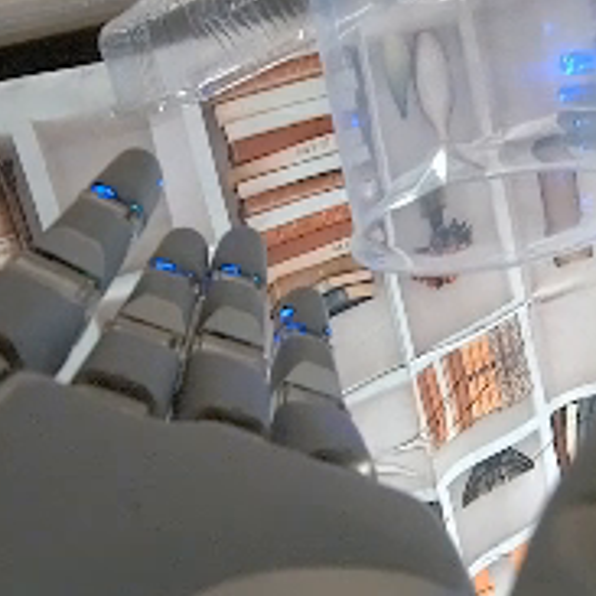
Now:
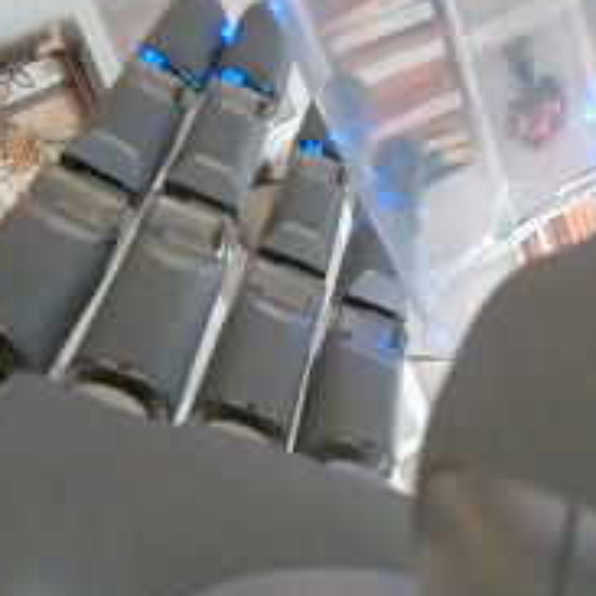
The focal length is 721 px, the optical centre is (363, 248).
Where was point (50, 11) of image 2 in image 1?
out of view
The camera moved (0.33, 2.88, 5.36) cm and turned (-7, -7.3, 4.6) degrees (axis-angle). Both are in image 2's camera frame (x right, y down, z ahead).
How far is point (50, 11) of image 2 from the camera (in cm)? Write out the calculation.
In image 1: out of view, so can't triangulate
Depth by eye ≈ 58.7 cm
